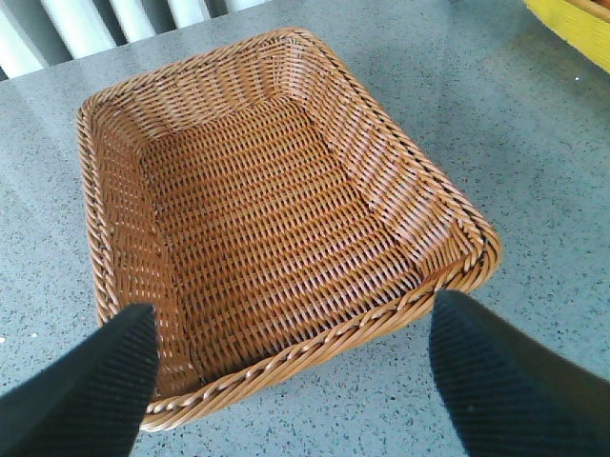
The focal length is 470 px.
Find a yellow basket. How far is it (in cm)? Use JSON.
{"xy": [581, 21], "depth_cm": 44.5}
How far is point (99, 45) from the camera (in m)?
0.639
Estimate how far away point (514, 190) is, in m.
0.387
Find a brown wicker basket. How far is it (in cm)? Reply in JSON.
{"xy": [263, 207], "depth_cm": 39.6}
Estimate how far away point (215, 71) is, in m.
0.470
